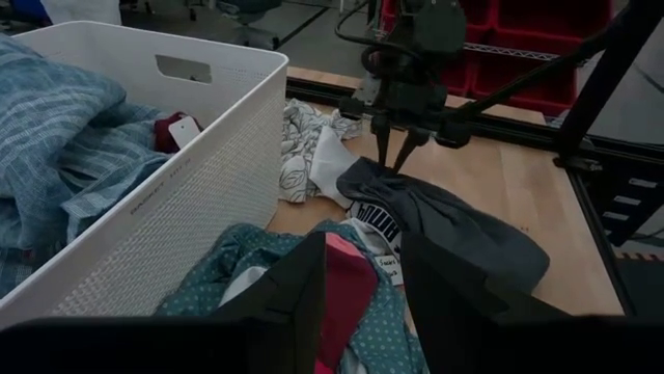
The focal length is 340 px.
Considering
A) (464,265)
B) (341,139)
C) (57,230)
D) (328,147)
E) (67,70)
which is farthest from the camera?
(341,139)

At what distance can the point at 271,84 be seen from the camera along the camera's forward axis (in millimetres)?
330

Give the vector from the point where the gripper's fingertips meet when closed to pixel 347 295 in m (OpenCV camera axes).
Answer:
(0.000, 0.069, 0.171)

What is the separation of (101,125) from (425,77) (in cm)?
36.9

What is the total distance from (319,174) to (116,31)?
1.039 ft

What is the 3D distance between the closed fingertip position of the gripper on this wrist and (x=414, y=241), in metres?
0.02

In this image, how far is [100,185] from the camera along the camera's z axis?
0.729ft

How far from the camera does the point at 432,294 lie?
0.271ft

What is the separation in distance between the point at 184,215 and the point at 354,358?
164mm

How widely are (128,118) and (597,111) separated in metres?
0.77

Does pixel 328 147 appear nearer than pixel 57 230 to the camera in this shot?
No

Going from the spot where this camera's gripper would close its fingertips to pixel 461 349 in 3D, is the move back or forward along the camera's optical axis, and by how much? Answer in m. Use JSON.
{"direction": "back", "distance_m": 0.041}

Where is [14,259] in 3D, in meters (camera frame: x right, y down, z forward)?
(-0.214, 0.046, 0.222)

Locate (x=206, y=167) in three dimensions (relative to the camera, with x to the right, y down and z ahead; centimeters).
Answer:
(-9.8, -1.7, 25.8)

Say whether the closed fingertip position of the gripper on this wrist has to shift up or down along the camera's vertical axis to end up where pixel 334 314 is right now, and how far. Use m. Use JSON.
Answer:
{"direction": "down", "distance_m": 0.079}

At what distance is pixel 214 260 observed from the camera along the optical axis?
0.30m

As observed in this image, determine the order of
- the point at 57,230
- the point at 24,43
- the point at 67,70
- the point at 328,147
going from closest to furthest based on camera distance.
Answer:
1. the point at 57,230
2. the point at 67,70
3. the point at 24,43
4. the point at 328,147

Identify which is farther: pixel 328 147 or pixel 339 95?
pixel 339 95

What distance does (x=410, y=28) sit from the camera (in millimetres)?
442

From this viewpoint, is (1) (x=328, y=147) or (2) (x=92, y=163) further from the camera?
(1) (x=328, y=147)

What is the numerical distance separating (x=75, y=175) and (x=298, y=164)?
0.949ft

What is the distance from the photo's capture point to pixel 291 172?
0.49m

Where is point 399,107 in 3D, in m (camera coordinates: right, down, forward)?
(0.084, -0.106, 0.435)

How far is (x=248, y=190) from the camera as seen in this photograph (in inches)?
13.90

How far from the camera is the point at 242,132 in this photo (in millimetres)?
301

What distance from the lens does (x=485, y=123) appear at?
74.9 cm

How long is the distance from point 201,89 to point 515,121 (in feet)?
2.21
